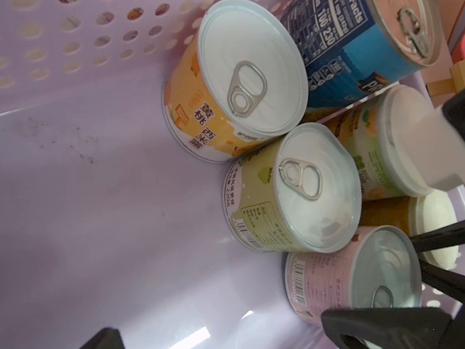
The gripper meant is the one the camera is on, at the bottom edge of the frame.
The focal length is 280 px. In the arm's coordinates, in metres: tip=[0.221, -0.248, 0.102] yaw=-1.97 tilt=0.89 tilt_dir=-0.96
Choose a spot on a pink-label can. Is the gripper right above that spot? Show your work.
Pink-label can: pixel (370, 275)
Where the gripper would land: (170, 309)
Gap right in the image ≈ 0.103 m
Gap up in the image ≈ 0.018 m
Image right, in the arm's axes = (cos(yaw), sin(yaw)) = (cos(-1.97), sin(-1.97)) = (-0.389, -0.921)
Image up, in the arm's axes = (-sin(yaw), cos(yaw)) = (0.921, -0.389)
Move = gap right * image right + gap up * image up = 0.103 * (-0.389, -0.921) + 0.018 * (0.921, -0.389) = (-0.023, -0.102) m
New position = tip + move = (0.221, -0.248) + (-0.023, -0.102) = (0.198, -0.350) m
Distance to move = sqrt((-0.023)^2 + (-0.102)^2) = 0.105 m
Lined up (within 0.02 m)? 0.105 >= 0.02, so no
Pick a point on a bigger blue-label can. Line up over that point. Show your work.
Bigger blue-label can: pixel (362, 21)
Where the gripper would land: (170, 309)
Gap right in the image ≈ 0.058 m
Gap up in the image ≈ 0.141 m
Image right, in the arm's axes = (cos(yaw), sin(yaw)) = (cos(-1.97), sin(-1.97)) = (-0.389, -0.921)
Image up, in the arm's axes = (-sin(yaw), cos(yaw)) = (0.921, -0.389)
Move = gap right * image right + gap up * image up = 0.058 * (-0.389, -0.921) + 0.141 * (0.921, -0.389) = (0.107, -0.108) m
New position = tip + move = (0.221, -0.248) + (0.107, -0.108) = (0.328, -0.356) m
Distance to move = sqrt(0.107^2 + (-0.108)^2) = 0.152 m
Lined up already (within 0.02 m)? 0.152 >= 0.02, so no
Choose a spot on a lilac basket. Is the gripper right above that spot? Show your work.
Lilac basket: pixel (40, 225)
Where the gripper would land: (170, 309)
Gap right in the image ≈ -0.070 m
Gap up in the image ≈ 0.043 m
Image right, in the arm's axes = (cos(yaw), sin(yaw)) = (cos(-1.97), sin(-1.97)) = (-0.389, -0.921)
Image up, in the arm's axes = (-sin(yaw), cos(yaw)) = (0.921, -0.389)
Move = gap right * image right + gap up * image up = -0.070 * (-0.389, -0.921) + 0.043 * (0.921, -0.389) = (0.067, 0.048) m
New position = tip + move = (0.221, -0.248) + (0.067, 0.048) = (0.288, -0.200) m
Distance to move = sqrt(0.067^2 + 0.048^2) = 0.082 m
Lined up (within 0.02 m)? 0.082 >= 0.02, so no
